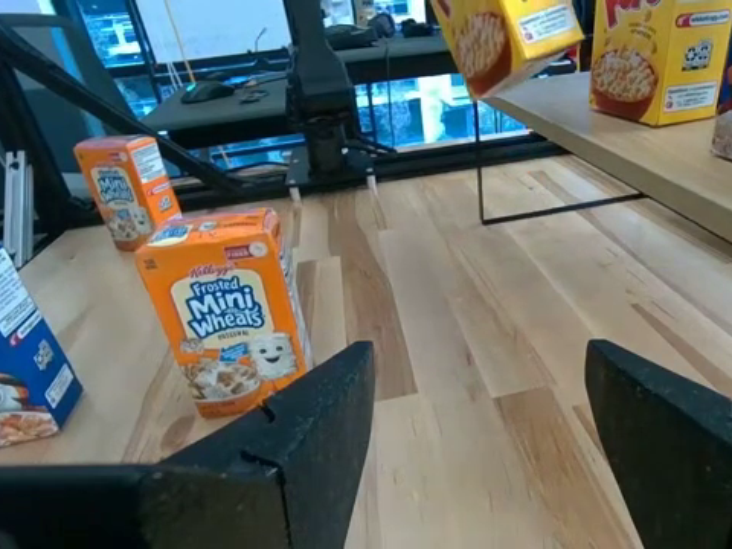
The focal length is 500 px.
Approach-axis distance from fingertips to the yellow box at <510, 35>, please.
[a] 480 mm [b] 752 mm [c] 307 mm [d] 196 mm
d
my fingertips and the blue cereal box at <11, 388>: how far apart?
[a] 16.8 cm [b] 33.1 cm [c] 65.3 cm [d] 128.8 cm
b
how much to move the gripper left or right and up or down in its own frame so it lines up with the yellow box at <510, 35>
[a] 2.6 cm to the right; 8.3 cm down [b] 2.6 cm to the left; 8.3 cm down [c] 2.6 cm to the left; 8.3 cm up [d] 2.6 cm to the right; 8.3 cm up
d
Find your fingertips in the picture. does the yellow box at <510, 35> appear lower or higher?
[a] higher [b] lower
a
